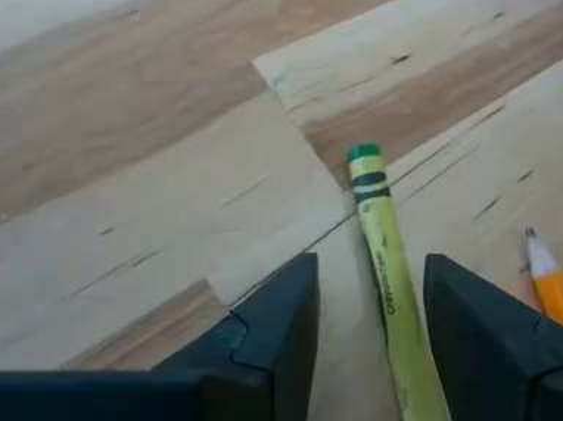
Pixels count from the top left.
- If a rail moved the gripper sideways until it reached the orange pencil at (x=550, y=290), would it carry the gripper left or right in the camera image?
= right
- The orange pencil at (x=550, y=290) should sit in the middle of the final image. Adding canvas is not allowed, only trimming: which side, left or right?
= left
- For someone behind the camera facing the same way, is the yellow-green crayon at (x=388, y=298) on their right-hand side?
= yes
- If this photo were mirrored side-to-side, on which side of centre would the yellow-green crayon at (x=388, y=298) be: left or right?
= left
